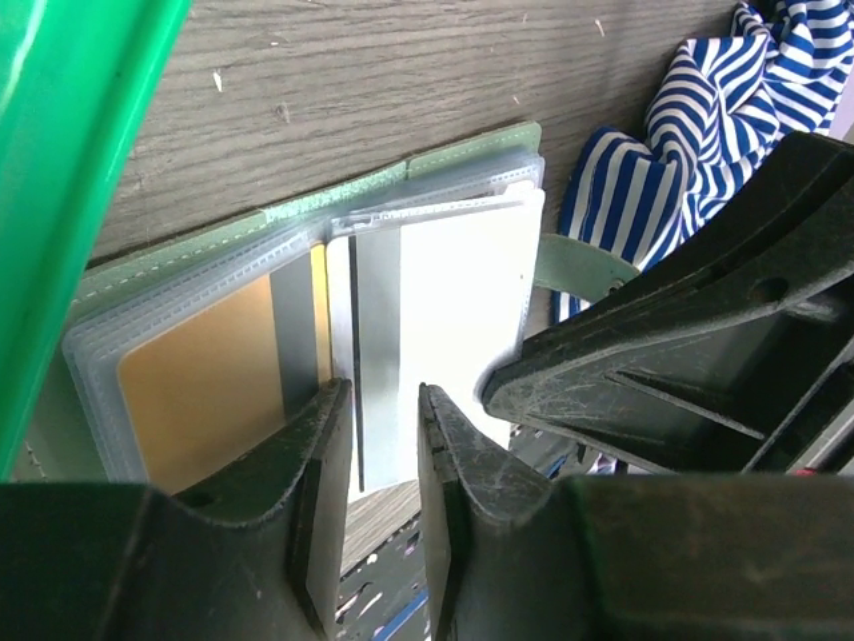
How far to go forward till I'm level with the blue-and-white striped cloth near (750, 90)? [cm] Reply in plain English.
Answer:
Along the tool axis, the blue-and-white striped cloth sits beyond the tool tip by 16.7 centimeters.
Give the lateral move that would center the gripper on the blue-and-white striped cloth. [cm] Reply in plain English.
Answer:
Lining my fingers up with the blue-and-white striped cloth takes a sideways move of 16.7 centimeters to the right.
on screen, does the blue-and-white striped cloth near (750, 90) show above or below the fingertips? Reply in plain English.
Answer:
The blue-and-white striped cloth near (750, 90) appears above the fingertips in the shot.
